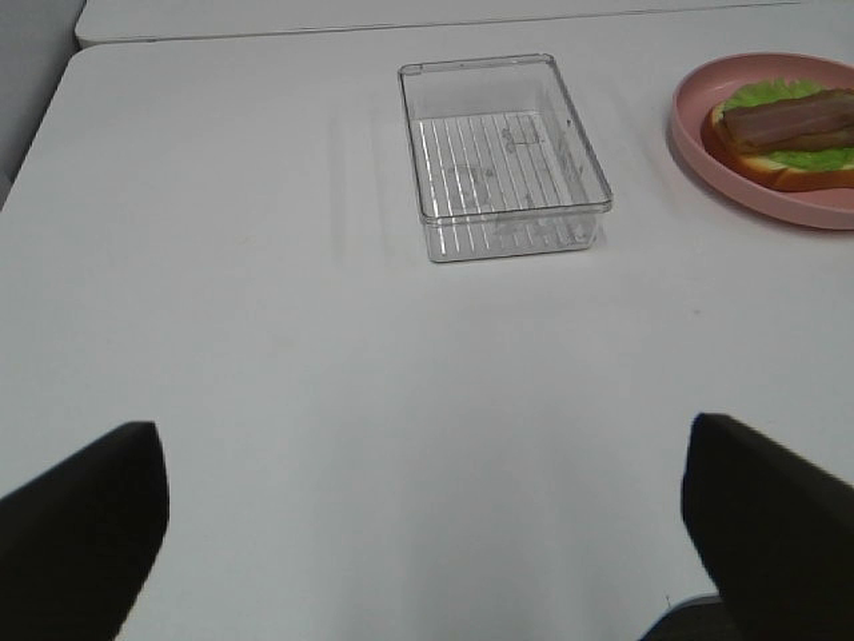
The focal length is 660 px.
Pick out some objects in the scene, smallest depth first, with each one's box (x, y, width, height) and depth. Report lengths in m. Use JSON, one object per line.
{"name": "sandwich", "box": [701, 79, 153, 113], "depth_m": 0.510}
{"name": "pink plate", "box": [670, 53, 184, 177], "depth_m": 0.594}

